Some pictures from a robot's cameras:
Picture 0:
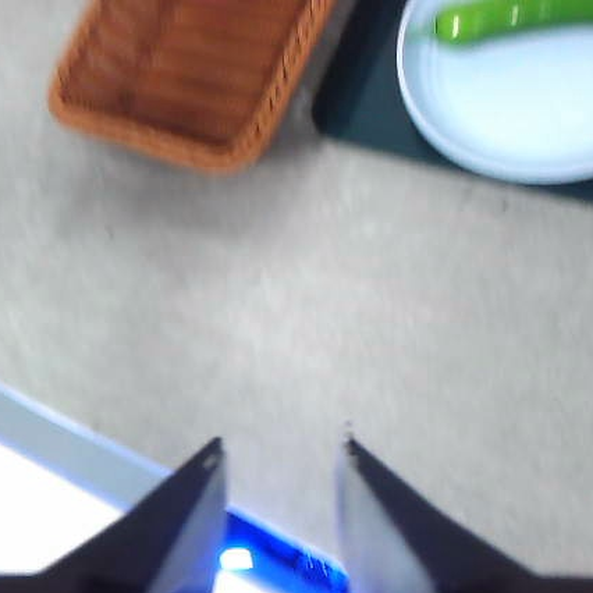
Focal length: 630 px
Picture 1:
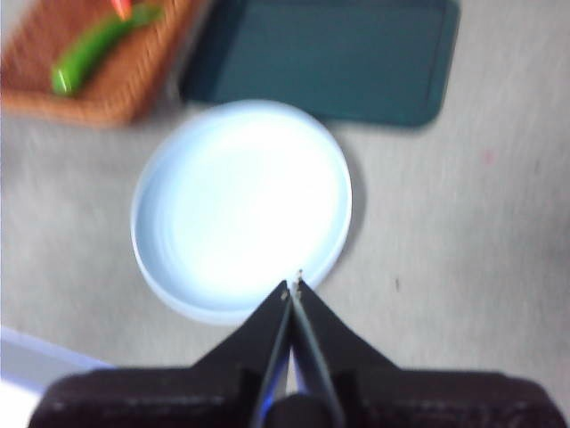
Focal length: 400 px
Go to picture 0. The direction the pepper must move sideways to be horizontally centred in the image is left.
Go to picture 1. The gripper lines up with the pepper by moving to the left.
